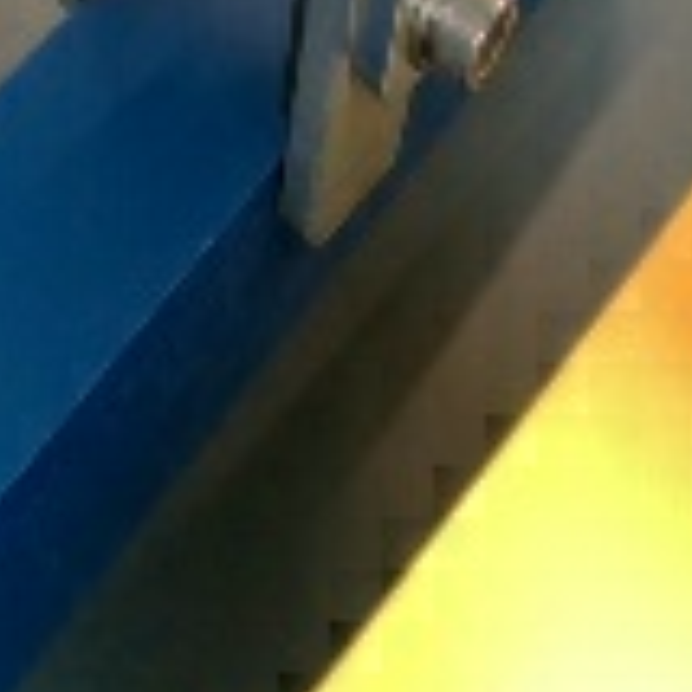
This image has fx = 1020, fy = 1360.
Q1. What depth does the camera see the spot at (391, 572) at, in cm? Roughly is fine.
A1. 15cm

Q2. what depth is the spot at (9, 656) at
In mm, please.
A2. 140mm

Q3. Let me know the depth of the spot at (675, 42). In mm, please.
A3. 200mm

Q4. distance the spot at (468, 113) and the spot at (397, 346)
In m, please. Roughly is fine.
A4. 0.04m

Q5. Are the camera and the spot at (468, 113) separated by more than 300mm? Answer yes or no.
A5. no

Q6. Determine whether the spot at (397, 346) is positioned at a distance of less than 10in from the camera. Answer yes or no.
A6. yes

